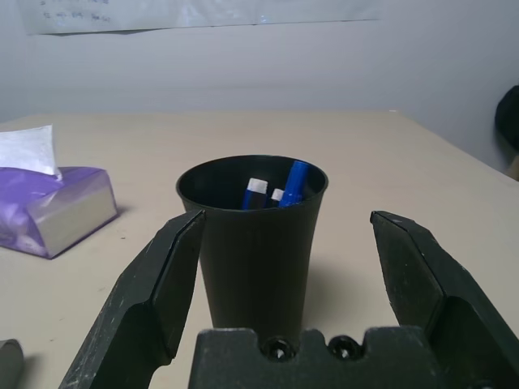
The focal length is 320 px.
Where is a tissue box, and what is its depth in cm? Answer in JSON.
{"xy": [49, 212], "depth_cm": 30.3}
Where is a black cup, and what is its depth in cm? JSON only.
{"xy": [255, 253], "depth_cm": 15.2}
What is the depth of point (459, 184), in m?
0.444
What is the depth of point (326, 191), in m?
0.432
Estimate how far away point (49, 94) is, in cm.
141.7
